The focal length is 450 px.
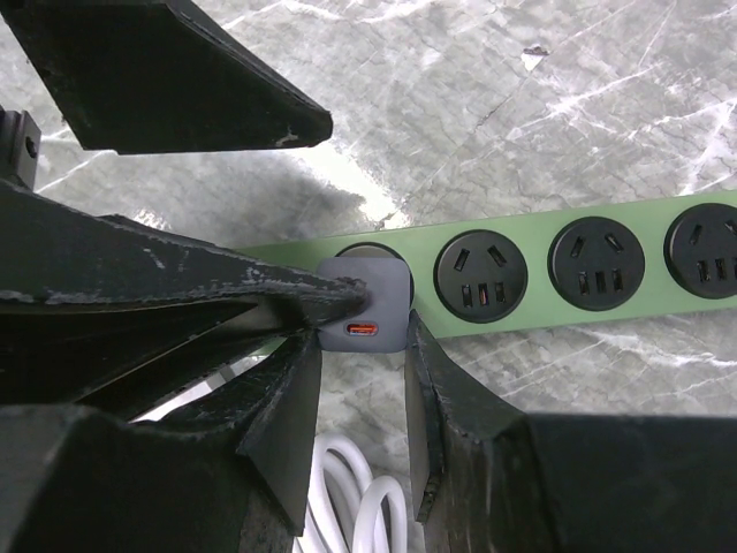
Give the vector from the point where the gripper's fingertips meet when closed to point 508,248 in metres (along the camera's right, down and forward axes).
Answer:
(0.057, -0.028, 0.028)

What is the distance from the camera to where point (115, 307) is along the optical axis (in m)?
0.070

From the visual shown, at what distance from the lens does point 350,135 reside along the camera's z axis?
214 mm

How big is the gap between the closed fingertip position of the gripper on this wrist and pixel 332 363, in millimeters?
46

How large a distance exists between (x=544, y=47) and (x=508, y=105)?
32 mm

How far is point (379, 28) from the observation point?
21.5 centimetres

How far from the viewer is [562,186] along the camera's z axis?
0.677 ft

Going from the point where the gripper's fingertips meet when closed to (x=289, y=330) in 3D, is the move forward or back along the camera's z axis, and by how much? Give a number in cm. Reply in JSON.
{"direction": "back", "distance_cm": 2.5}

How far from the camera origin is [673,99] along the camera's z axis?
0.204 meters

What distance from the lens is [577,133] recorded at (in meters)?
0.207

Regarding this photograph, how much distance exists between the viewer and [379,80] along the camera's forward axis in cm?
21.4

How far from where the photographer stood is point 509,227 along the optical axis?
0.589ft

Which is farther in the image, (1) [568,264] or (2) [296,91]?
(1) [568,264]

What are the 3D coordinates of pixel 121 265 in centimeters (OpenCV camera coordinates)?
(-4.1, -0.1, 7.1)

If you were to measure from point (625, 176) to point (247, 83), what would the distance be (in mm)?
168

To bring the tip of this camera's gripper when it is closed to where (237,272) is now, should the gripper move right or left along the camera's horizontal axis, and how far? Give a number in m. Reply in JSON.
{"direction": "left", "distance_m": 0.023}

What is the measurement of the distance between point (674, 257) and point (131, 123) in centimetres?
19.6

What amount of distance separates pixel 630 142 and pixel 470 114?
7.4 centimetres

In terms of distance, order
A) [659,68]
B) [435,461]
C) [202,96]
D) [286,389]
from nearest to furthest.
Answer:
[435,461], [286,389], [202,96], [659,68]

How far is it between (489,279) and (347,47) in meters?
0.131

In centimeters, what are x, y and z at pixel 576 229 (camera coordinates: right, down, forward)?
(7.7, -1.7, 17.5)

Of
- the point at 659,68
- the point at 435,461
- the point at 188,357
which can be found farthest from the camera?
the point at 659,68

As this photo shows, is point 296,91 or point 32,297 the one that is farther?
point 296,91

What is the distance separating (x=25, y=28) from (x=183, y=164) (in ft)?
0.365

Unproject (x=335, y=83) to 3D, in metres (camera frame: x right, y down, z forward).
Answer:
(-0.020, -0.091, 0.216)

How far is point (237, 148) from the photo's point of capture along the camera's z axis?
154 millimetres

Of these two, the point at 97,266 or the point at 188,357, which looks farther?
the point at 188,357
